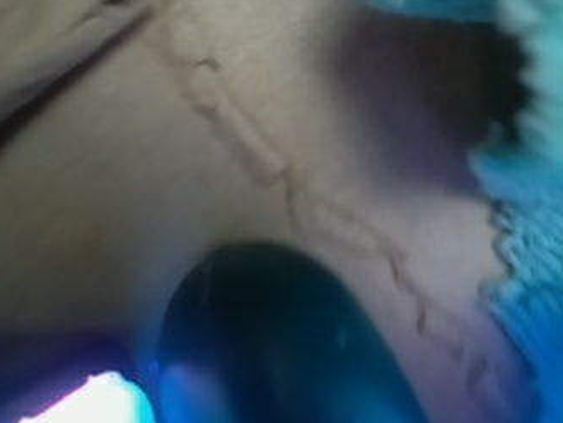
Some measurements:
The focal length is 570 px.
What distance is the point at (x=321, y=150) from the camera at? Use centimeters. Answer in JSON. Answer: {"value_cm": 6.7}
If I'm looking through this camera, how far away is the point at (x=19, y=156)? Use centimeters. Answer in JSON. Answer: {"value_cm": 6.5}
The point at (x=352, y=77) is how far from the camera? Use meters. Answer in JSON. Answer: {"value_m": 0.066}
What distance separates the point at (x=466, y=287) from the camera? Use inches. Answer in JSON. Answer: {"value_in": 2.7}
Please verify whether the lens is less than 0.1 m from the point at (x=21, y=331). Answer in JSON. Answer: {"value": true}
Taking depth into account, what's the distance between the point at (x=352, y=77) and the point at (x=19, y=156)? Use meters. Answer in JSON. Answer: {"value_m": 0.039}
